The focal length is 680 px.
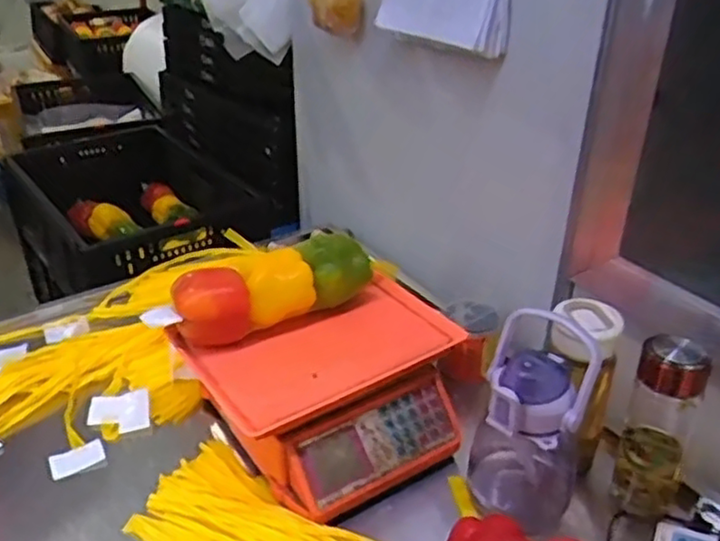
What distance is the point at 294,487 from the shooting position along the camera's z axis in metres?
0.751

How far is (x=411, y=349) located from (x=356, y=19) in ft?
2.207

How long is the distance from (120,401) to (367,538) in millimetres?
380

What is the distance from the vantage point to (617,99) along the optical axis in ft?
2.688

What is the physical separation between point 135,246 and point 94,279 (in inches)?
4.12

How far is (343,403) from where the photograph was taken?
757 mm

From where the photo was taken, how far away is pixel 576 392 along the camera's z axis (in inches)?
26.94

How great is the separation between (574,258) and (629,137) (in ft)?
1.337

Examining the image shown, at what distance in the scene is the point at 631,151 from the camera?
101.1cm

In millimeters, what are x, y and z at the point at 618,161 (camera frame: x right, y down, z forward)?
(389, -164, 1027)

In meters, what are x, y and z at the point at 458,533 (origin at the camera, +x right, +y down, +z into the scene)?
(0.095, 0.253, 0.659)

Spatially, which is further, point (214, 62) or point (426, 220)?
point (214, 62)

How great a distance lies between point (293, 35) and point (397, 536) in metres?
1.074

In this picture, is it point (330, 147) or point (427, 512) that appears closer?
point (427, 512)

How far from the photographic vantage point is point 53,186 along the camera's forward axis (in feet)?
6.677

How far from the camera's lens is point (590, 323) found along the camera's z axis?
75.1cm

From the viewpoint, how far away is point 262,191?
1.680 m

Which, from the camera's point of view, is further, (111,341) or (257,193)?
(257,193)

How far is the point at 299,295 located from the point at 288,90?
0.870 m

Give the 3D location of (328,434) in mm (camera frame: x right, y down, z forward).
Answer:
(-35, 182, 758)

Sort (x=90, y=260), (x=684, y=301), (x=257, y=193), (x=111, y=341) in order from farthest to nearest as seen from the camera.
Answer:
(x=257, y=193)
(x=90, y=260)
(x=111, y=341)
(x=684, y=301)

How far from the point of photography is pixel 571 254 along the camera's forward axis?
4.303 ft

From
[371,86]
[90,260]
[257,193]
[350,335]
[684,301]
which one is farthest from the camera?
[257,193]
